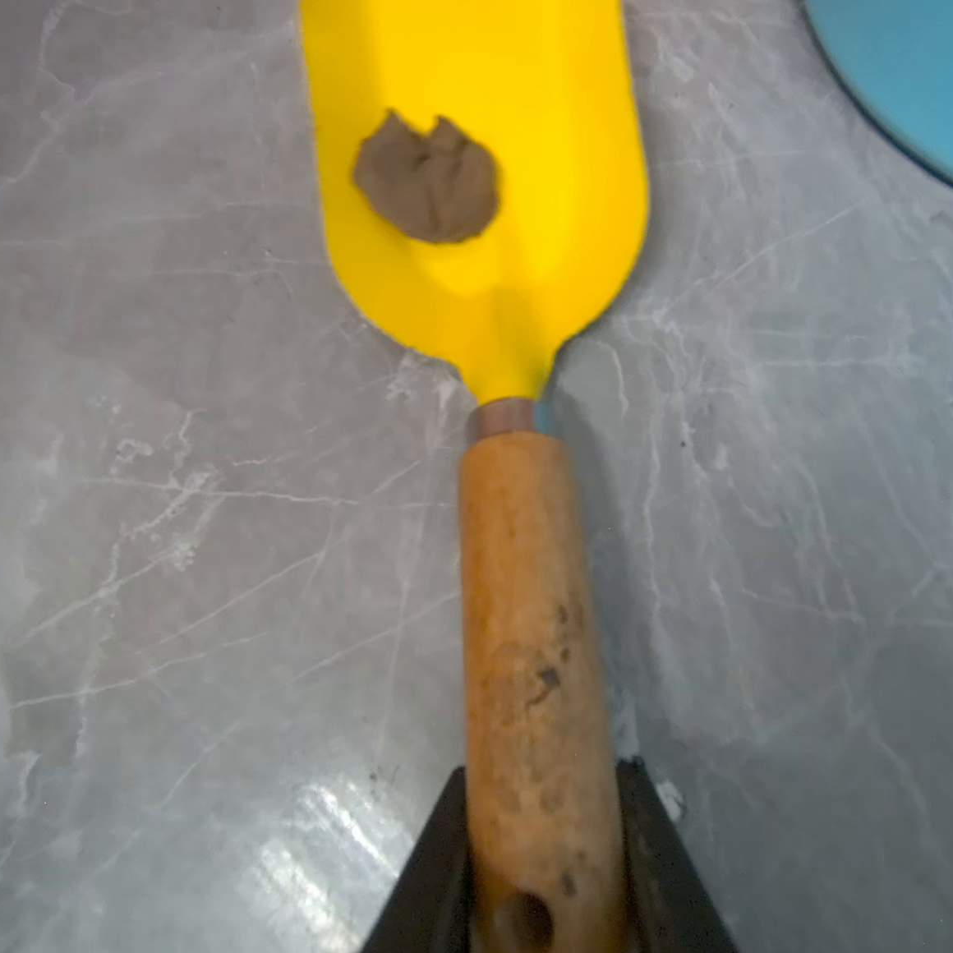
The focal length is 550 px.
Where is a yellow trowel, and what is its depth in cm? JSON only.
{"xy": [522, 70], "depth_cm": 13.6}
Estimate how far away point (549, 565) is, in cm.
9.4
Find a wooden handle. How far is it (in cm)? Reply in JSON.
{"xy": [538, 771], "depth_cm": 8.0}
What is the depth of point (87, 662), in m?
0.11
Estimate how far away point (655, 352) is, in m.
0.12
